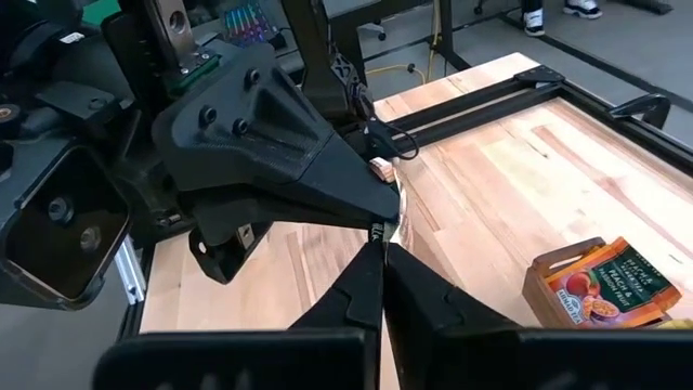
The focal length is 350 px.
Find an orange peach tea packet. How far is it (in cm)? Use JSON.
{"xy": [614, 293], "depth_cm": 30.2}
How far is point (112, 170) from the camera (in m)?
0.127
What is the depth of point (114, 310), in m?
0.484
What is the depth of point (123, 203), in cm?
13.8
